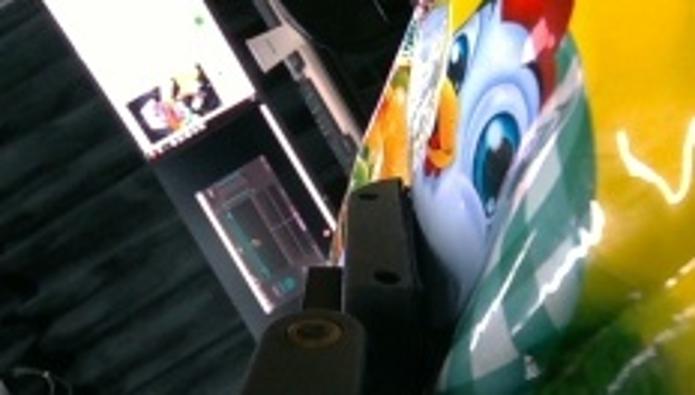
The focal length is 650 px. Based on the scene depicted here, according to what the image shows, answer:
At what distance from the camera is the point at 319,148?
203.2 cm

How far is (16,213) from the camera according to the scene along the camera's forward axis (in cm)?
258.0

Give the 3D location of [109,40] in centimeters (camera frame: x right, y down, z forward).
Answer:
(-66.6, -44.0, 190.5)

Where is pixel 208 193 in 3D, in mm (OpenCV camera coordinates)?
(-411, -10, 1975)

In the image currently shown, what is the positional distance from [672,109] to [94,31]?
2043mm

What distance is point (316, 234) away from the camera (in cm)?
197.2

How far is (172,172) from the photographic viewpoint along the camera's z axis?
6.505 ft

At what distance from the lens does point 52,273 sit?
101.96 inches

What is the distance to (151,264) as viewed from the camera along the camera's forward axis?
2.564 meters

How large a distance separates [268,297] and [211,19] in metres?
0.825

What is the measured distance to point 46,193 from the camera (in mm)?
2567

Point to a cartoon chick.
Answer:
[504, 160]

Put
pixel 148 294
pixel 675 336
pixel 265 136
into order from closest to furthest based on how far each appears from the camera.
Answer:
pixel 675 336 → pixel 265 136 → pixel 148 294

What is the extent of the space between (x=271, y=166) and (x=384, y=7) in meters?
0.729

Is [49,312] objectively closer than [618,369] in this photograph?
No

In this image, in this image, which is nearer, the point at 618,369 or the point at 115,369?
the point at 618,369

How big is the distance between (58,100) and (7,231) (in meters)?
0.549

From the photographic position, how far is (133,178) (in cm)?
254.2
